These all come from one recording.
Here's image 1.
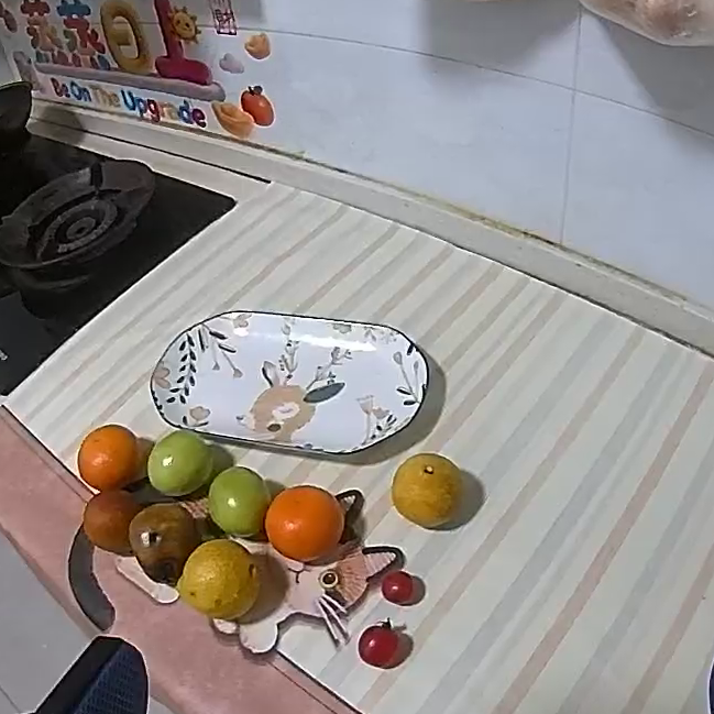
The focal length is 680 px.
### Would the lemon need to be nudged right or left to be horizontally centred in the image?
right

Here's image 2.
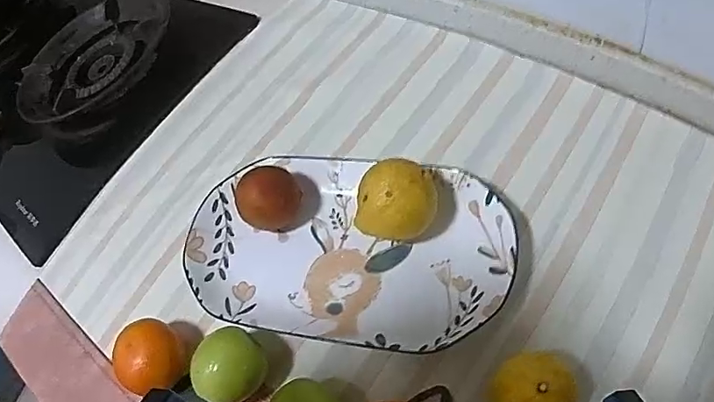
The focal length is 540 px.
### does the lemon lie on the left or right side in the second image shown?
right

